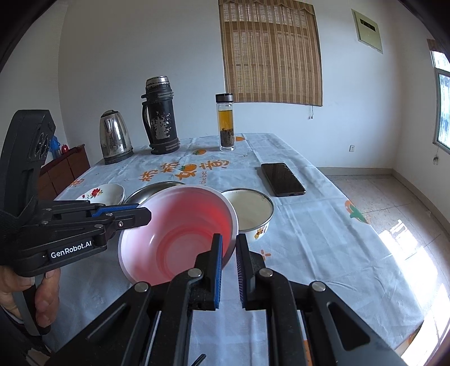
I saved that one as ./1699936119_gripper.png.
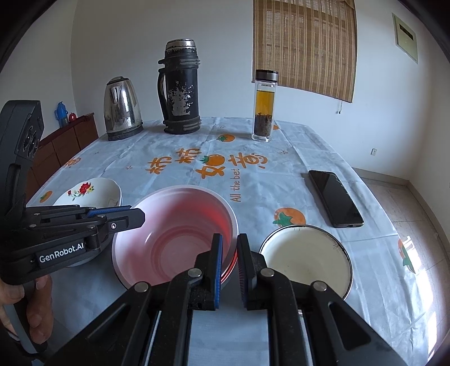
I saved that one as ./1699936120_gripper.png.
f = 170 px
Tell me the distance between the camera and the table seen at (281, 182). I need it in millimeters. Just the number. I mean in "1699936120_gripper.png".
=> 330
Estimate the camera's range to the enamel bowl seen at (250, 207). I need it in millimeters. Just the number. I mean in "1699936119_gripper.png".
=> 298
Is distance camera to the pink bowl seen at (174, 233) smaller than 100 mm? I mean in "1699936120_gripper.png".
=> no
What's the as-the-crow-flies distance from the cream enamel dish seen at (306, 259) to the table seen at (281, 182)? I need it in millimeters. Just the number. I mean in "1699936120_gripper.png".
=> 177
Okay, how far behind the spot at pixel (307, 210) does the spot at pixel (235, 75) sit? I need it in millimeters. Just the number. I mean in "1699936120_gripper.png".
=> 1163
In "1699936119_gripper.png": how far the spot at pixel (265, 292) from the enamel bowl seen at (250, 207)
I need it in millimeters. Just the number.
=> 231
